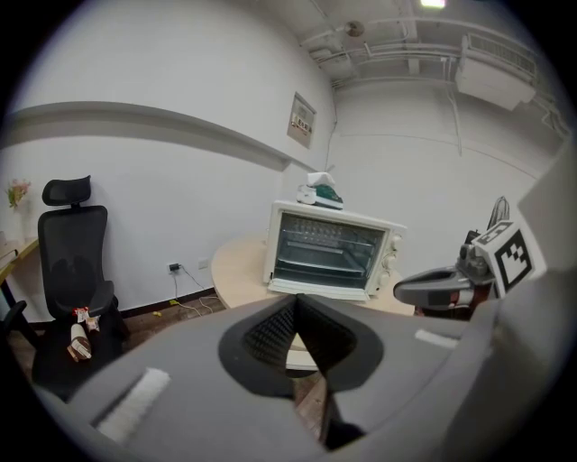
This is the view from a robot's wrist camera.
[INFO] foreground pick, the point at (x=352, y=174) vs the point at (x=275, y=165): The point at (x=275, y=165)
[INFO] the point at (x=292, y=170) camera depth: 146cm
[INFO] camera proximity the point at (x=209, y=307) vs the point at (x=296, y=117): The point at (x=209, y=307)
[INFO] Distance (the point at (x=305, y=177), the point at (x=275, y=165)): 45cm
[INFO] depth of the point at (x=305, y=177): 165cm
[INFO] direct distance the point at (x=296, y=117)–the point at (x=209, y=307): 206cm
